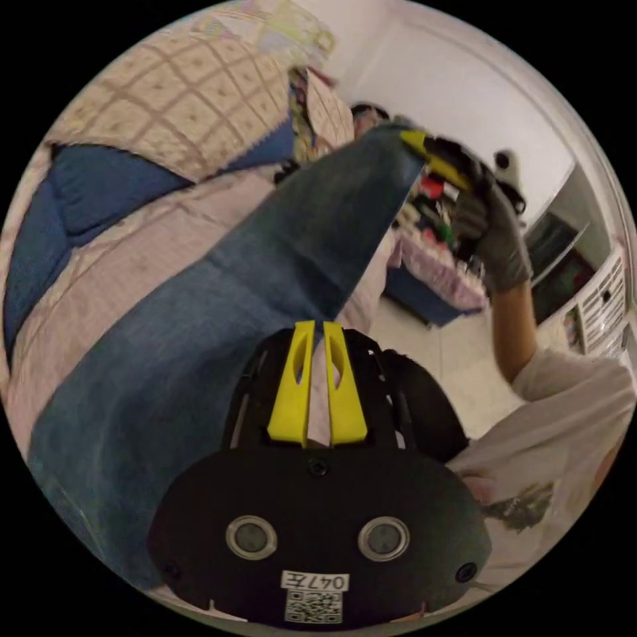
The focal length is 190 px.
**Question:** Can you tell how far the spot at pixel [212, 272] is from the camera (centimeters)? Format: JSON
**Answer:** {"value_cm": 38.2}

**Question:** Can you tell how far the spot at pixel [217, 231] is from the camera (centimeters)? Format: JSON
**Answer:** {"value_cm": 45.2}

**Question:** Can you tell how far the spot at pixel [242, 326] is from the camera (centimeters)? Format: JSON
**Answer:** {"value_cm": 34.8}

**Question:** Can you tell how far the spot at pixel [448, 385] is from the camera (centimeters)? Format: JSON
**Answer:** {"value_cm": 143.6}

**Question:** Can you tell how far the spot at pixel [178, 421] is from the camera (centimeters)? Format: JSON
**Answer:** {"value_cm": 22.7}

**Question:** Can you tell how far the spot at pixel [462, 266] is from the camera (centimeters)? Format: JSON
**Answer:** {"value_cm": 113.7}

